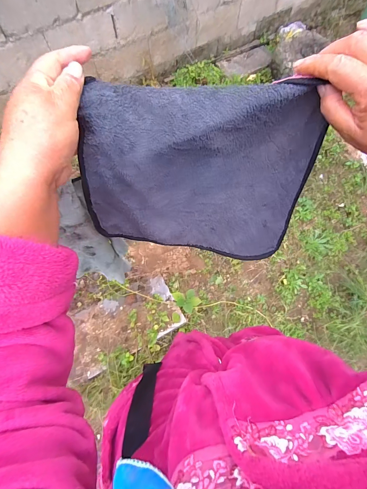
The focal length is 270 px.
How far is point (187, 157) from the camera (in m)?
0.318
